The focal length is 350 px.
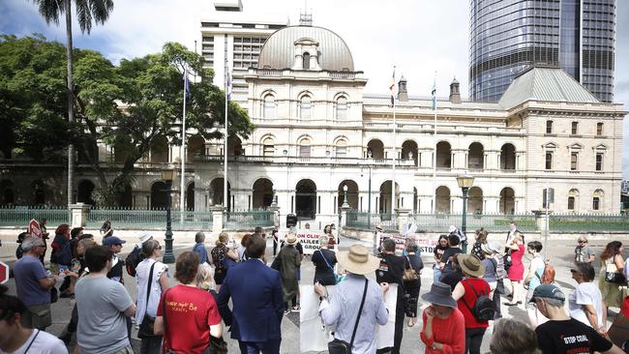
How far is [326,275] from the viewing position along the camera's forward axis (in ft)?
21.1

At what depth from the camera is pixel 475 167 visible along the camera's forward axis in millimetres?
44969

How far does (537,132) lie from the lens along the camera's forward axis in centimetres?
4225

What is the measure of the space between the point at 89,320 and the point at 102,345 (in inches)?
11.8

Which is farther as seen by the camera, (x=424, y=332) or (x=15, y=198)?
(x=15, y=198)

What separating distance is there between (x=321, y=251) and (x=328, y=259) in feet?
0.70

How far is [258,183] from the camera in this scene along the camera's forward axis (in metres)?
38.8

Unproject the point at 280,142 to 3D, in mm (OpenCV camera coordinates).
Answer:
(-3748, -3748, 38562)

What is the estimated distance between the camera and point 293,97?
126 ft

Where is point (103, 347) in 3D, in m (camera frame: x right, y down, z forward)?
(-2.20, 1.78, 3.68)

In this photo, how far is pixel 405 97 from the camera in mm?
51719

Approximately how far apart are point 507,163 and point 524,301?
41746mm

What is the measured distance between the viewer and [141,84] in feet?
91.6

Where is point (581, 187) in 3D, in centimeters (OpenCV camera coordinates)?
(3213, 122, 4259)

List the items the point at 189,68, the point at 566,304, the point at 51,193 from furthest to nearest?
1. the point at 51,193
2. the point at 189,68
3. the point at 566,304

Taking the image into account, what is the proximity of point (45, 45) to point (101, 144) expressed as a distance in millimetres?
12159

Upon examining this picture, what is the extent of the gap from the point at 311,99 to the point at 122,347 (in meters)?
36.4

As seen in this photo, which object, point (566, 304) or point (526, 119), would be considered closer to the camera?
point (566, 304)

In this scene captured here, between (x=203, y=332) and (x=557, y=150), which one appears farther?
(x=557, y=150)

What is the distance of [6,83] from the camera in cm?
2506

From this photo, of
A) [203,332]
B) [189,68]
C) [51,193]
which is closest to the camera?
[203,332]

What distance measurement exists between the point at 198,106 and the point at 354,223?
16337 mm

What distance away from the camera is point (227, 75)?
26.0m
